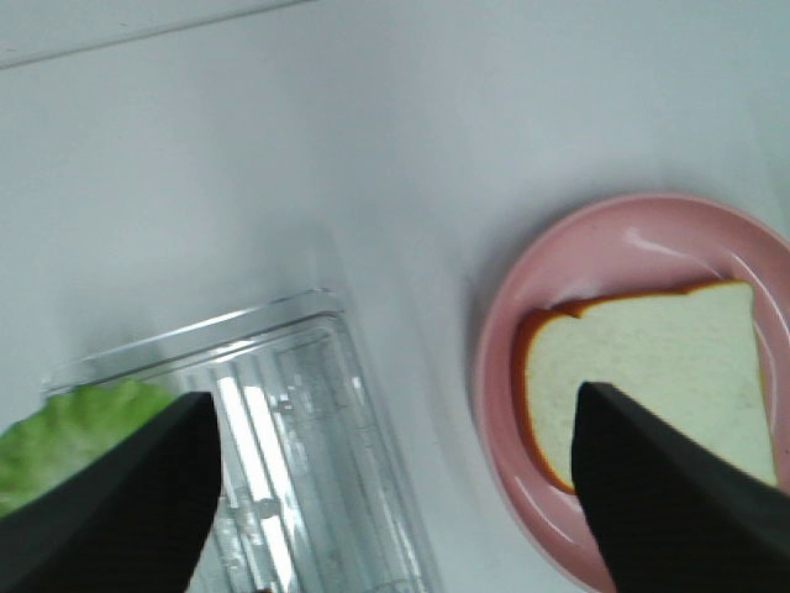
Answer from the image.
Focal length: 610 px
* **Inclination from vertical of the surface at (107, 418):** 36°
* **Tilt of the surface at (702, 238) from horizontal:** 38°
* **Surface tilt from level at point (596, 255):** 14°
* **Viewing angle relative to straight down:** 8°
